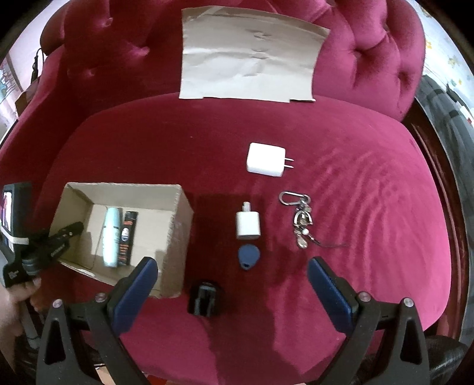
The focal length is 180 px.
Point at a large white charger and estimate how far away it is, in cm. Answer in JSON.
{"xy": [266, 160], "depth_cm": 24.9}
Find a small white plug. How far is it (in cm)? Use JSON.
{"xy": [248, 226], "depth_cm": 21.6}
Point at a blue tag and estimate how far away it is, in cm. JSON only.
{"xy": [248, 256], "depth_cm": 22.1}
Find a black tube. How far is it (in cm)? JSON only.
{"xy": [126, 240], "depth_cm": 21.7}
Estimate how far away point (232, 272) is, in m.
0.217
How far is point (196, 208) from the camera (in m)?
0.251
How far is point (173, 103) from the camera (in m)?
0.353
